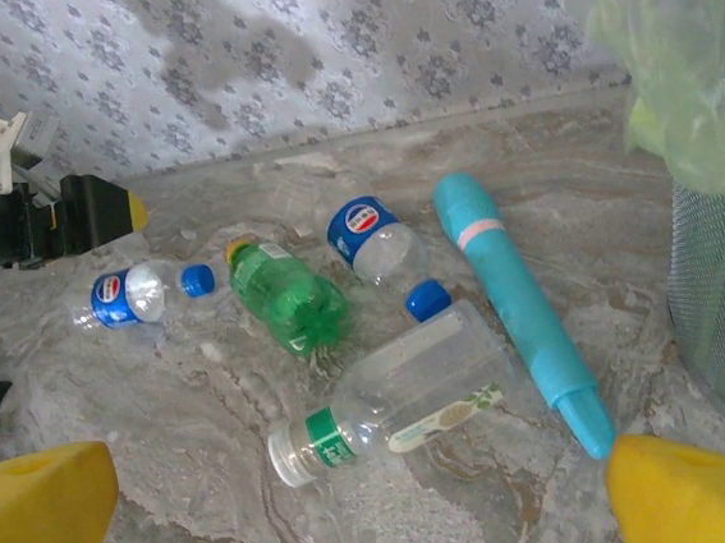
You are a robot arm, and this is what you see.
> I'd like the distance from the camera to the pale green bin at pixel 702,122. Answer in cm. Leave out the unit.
11.2
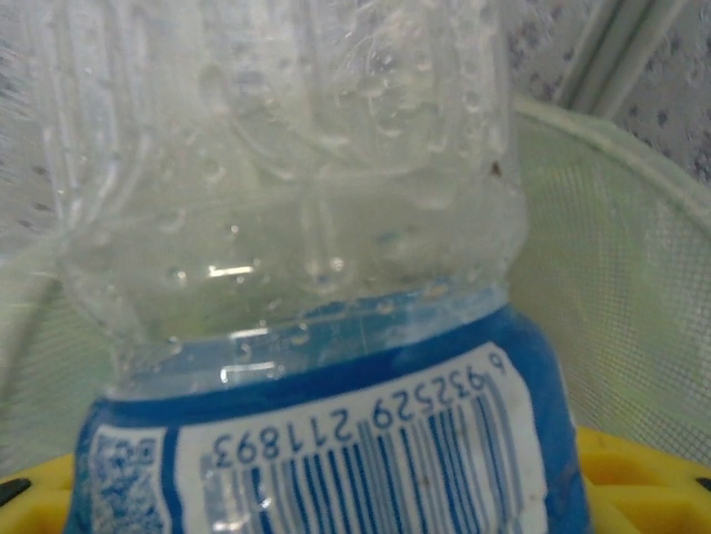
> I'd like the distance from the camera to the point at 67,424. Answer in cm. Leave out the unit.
15.4
